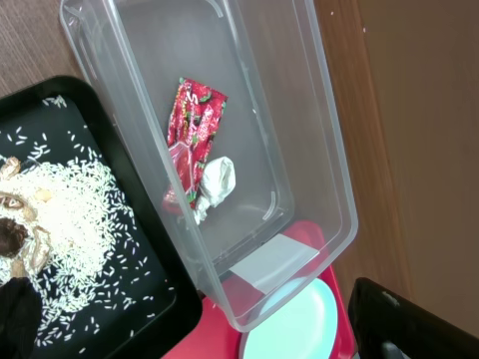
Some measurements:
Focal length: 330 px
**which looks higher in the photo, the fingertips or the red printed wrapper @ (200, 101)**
the red printed wrapper @ (200, 101)

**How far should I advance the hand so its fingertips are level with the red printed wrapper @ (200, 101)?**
26.4 cm

